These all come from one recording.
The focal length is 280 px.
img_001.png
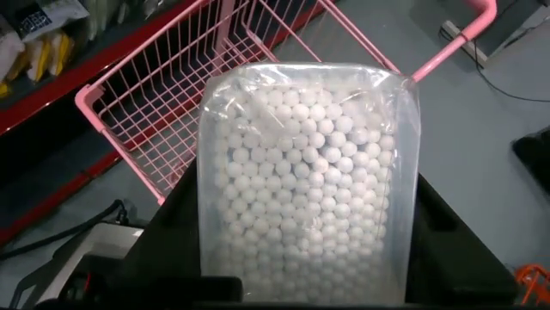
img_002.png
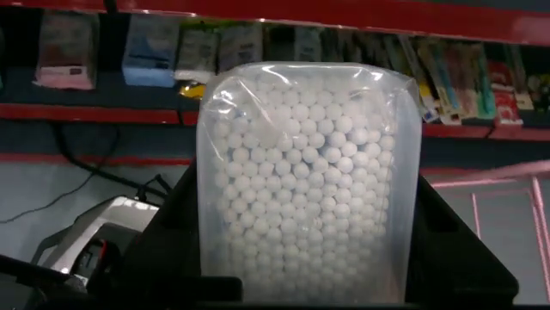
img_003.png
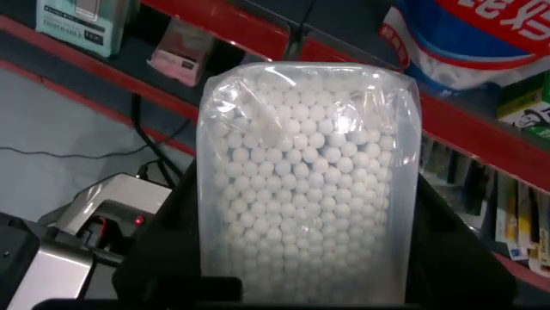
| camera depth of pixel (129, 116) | 109.9 cm |
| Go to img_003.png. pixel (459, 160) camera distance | 66.4 cm |
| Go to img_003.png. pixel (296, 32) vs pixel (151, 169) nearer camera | pixel (296, 32) |
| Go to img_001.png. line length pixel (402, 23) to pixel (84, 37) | 150.3 cm |
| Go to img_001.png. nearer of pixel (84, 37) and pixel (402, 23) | pixel (84, 37) |
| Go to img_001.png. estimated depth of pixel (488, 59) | 147.0 cm |
